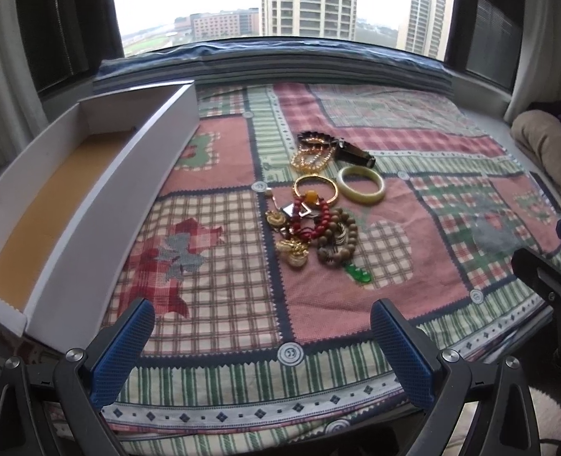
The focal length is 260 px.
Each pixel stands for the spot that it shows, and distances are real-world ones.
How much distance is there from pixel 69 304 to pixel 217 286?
0.157m

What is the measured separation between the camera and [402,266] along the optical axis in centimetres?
28.5

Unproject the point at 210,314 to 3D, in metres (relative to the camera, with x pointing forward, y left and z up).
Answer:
(0.242, 0.069, -0.088)

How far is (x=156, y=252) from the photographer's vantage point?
11.13 inches

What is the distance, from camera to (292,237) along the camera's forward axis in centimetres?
31.0

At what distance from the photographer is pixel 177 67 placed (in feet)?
1.863

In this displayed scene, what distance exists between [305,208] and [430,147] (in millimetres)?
361

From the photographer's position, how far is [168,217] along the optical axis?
319 millimetres

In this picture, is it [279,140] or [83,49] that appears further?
[83,49]

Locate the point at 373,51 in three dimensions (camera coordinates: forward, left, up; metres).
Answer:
(0.653, -0.314, 0.567)

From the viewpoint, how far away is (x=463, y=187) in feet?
1.306

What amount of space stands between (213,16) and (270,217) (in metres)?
0.747

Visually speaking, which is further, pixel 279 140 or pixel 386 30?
pixel 386 30

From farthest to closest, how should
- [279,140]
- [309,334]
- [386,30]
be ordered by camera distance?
1. [386,30]
2. [279,140]
3. [309,334]

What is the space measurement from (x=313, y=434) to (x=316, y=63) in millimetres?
797

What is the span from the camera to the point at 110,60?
0.537 meters

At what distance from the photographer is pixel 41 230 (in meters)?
0.289

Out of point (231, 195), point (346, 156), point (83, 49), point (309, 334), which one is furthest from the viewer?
point (83, 49)

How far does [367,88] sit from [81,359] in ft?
2.695

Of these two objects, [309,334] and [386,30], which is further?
[386,30]

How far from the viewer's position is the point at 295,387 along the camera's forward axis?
196 mm

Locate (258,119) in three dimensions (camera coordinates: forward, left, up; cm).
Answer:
(51.0, 4.4, 22.8)

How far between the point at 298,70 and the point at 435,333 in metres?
0.702
